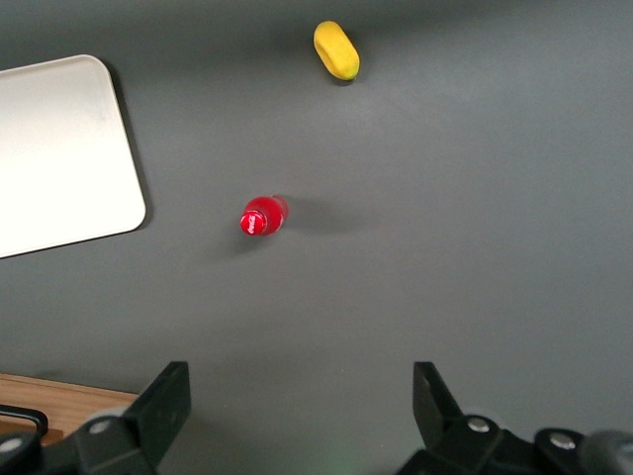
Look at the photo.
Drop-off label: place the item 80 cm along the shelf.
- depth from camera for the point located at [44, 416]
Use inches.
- approximately 22.8 inches
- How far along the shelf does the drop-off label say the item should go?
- 80 cm
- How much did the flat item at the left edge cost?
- The photo can't show what it cost.
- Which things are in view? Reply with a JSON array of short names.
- ["white tray", "yellow object", "red bottle", "grey surface", "wooden object with black handle", "black gripper"]
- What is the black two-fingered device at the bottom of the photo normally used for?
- Gripping and picking up objects
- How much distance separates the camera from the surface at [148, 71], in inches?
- approximately 22.6 inches
